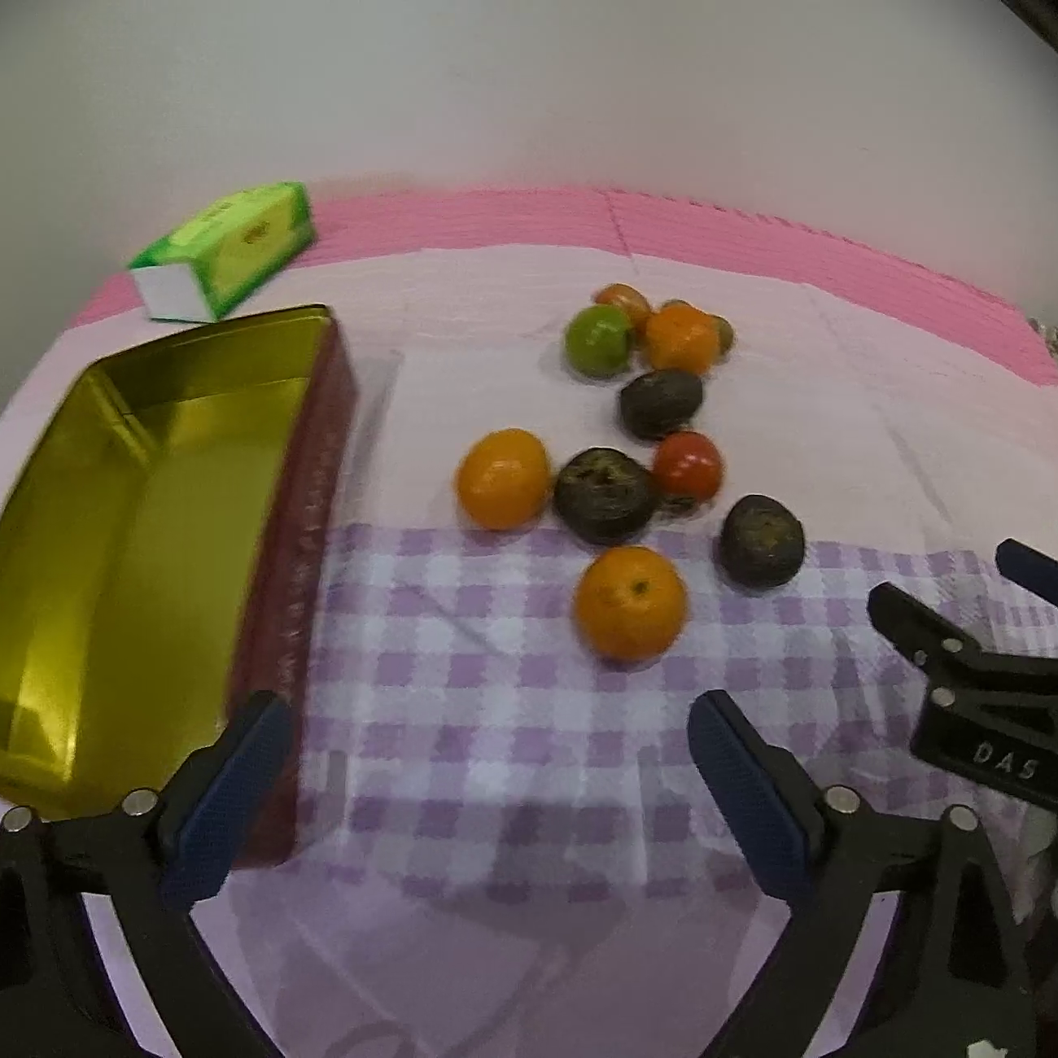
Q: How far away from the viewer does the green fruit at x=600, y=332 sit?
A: Close to 21.5 centimetres.
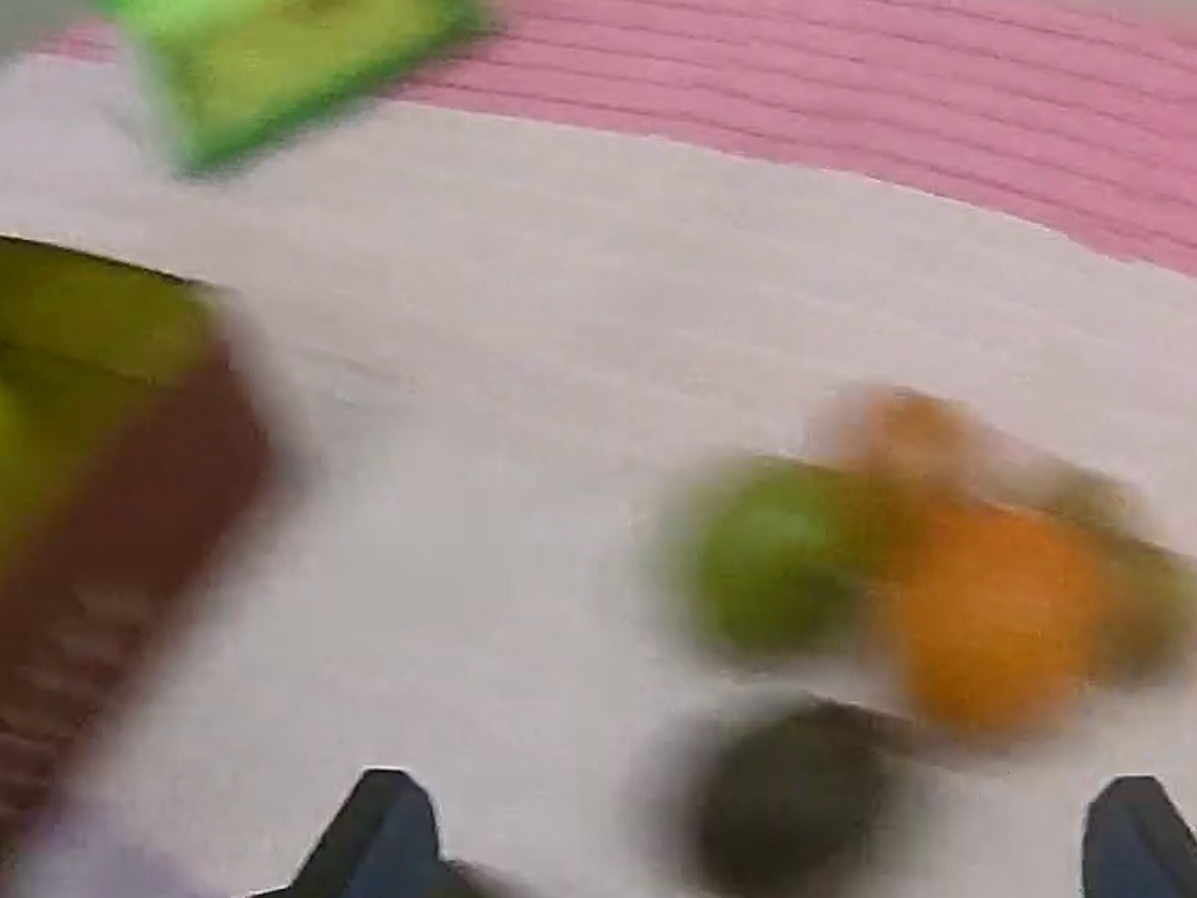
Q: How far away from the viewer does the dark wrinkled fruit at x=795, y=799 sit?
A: Close to 15.8 centimetres.
